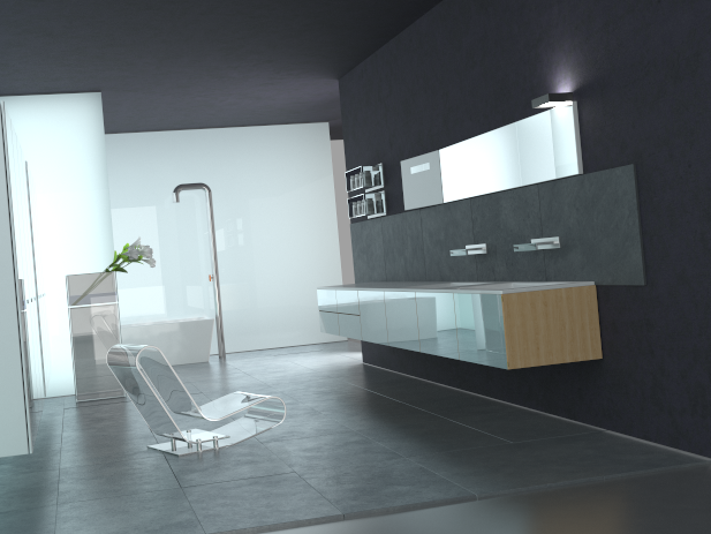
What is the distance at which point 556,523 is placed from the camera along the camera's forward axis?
17.1ft

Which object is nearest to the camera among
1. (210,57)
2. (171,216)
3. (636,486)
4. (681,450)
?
(636,486)

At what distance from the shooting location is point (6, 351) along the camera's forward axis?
20.7ft

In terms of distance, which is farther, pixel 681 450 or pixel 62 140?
pixel 62 140

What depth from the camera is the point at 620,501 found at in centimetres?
556

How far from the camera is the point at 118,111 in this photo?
14463 millimetres

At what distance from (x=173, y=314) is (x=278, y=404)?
28.5 feet

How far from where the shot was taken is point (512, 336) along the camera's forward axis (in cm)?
725

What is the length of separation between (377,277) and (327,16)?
3.71m

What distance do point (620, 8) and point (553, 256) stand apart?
2035 mm

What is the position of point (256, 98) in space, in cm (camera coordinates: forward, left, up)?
(1448, 141, 240)

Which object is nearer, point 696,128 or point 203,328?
point 696,128

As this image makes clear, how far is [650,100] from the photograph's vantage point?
6.56 m

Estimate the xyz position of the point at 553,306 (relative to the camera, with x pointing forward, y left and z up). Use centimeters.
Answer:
(733, -141, -28)

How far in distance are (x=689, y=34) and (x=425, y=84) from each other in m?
4.54

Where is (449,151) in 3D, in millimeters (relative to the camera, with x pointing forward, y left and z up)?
(9849, -906, 1110)

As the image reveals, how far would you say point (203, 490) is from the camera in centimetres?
654

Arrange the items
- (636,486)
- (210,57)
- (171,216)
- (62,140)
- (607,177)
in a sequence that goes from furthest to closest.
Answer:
(171,216) → (62,140) → (210,57) → (607,177) → (636,486)

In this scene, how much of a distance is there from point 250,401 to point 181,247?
29.1 feet

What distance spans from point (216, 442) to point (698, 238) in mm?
3964

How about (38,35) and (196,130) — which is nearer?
(38,35)

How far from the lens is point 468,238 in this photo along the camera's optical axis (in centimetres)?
964

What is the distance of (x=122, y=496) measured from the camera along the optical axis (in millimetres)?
6558
